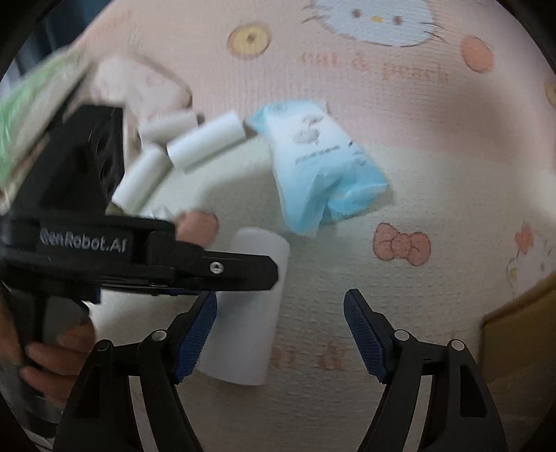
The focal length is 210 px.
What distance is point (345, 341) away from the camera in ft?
0.458

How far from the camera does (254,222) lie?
0.684 feet

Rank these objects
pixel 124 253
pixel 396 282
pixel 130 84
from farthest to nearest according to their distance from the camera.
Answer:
pixel 130 84
pixel 396 282
pixel 124 253

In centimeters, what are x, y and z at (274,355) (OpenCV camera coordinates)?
(-0.2, 9.2, 14.3)

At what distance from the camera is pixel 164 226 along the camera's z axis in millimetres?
94

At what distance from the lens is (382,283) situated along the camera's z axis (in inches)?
6.13

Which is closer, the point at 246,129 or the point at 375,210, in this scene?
the point at 375,210

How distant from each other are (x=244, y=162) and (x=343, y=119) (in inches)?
5.90

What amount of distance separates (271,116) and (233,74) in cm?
13.4

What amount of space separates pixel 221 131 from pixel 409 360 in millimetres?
285

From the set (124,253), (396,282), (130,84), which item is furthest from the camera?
(130,84)

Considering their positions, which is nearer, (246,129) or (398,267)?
(398,267)

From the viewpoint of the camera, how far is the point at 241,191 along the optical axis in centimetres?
23.4

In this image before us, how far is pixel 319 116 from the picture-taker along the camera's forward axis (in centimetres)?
20.8

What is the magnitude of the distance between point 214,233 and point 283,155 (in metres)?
0.102

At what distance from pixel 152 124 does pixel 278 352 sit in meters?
0.350

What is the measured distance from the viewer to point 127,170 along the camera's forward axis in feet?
0.807

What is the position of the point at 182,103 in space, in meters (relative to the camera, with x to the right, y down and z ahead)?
(-0.168, -0.232, 0.301)

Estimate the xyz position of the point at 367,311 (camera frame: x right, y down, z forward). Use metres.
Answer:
(0.042, 0.036, 0.089)

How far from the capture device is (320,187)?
0.164m

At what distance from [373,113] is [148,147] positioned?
1.078ft

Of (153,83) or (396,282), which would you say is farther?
(153,83)

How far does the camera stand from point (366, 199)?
17.0cm
